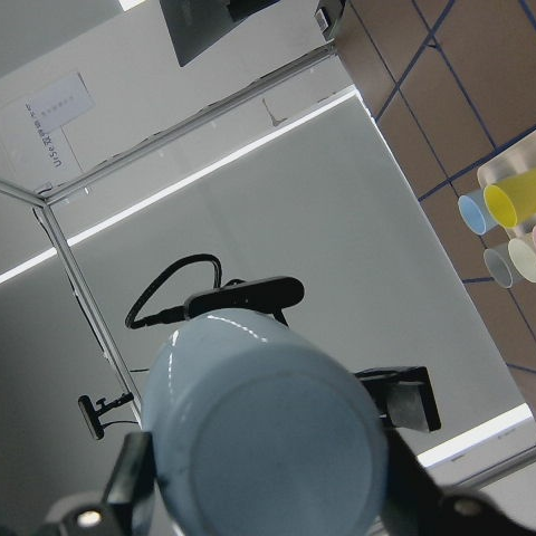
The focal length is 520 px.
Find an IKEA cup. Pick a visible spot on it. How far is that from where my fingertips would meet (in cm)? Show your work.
Where the fingertips would meet: pixel (261, 454), depth: about 16.0 cm
IKEA cup: pixel (513, 200), depth: about 77.9 cm
Ahead = object depth - fingertip depth = 77.9 - 16.0 = 61.9 cm
Right of the fingertips: about 42.4 cm
Down from the fingertips: about -15.9 cm
Straight-line distance = sqrt(ahead^2 + right^2 + down^2) = sqrt(61.9^2 + 42.4^2 + (-15.9)^2) = 76.7 cm
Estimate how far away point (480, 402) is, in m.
2.431
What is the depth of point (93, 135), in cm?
271.9
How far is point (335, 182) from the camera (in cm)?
255.6
